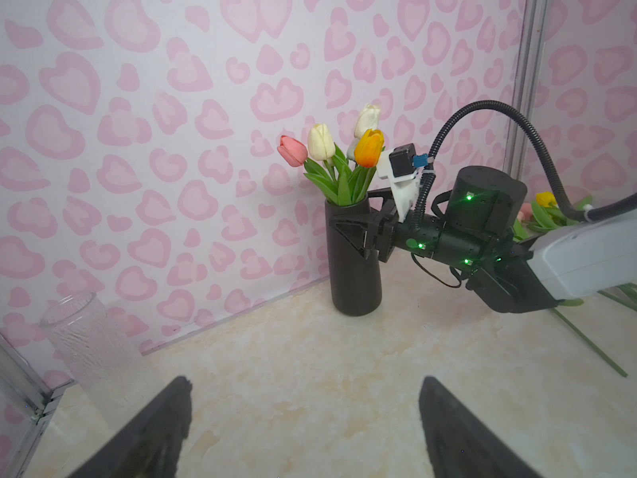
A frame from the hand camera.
The surface at (206, 286) is at a depth of 21.9 in.
Judging by eye, the surface at (24, 280) is 16.8 in from the camera.
The surface at (374, 328) appears at a camera distance of 19.1 in.
In this photo, of the surface at (183, 299) and the surface at (131, 187), the more distant one is the surface at (183, 299).
The camera is separated from the surface at (444, 77) by 23.7 in.
As the crow flies, the surface at (206, 286) to the surface at (24, 280) is 11.7 in.
Measured from the camera, the surface at (352, 106) is 21.6 in away.
Straight-line distance, the surface at (183, 299) to the surface at (131, 187): 9.0 in.
